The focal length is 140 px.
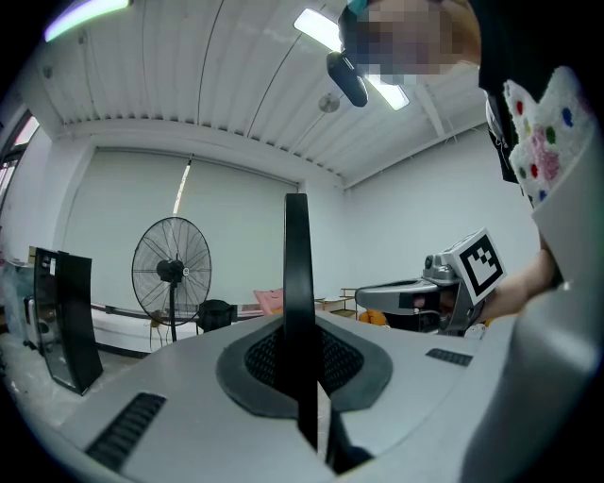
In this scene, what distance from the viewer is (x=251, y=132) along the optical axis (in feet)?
5.53

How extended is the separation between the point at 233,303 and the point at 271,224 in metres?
1.19

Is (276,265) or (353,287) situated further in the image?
(353,287)

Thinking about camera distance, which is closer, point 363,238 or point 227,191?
point 227,191

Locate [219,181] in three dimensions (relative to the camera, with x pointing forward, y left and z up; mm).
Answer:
(1745, 1122, 834)

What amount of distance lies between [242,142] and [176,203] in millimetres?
1212

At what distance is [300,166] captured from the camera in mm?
2196

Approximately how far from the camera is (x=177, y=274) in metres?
0.84

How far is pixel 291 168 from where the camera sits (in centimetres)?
210.3

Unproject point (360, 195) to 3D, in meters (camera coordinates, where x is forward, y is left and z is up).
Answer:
(2.528, -1.162, 0.872)

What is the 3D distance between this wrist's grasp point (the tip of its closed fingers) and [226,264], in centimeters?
182.0

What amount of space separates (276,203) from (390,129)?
2.03 m

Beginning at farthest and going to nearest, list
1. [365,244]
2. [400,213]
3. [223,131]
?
[365,244], [400,213], [223,131]

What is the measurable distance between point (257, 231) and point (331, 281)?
1.39m

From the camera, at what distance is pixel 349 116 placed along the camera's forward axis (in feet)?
4.72

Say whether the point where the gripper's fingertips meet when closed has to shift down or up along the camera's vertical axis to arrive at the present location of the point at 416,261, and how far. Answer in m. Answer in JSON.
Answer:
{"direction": "down", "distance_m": 0.233}

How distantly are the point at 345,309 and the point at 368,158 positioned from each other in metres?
2.60

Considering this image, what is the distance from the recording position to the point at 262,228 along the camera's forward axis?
1.99 metres

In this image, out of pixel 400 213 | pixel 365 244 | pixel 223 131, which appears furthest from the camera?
pixel 365 244

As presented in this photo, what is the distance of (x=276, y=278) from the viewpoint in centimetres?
196.7

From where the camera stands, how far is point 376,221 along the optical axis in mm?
2242

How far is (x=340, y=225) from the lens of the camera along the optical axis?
255.5cm

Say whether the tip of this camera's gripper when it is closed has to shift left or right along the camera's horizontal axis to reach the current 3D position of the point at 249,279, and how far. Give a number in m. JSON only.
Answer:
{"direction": "left", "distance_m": 0.668}

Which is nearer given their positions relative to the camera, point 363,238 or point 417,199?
point 417,199

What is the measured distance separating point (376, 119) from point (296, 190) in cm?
163.3

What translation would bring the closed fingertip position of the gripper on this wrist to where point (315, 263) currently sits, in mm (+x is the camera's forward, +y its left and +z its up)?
(2017, -228, -287)

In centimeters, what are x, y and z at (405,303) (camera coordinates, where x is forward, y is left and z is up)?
(13.5, -12.2, -7.2)
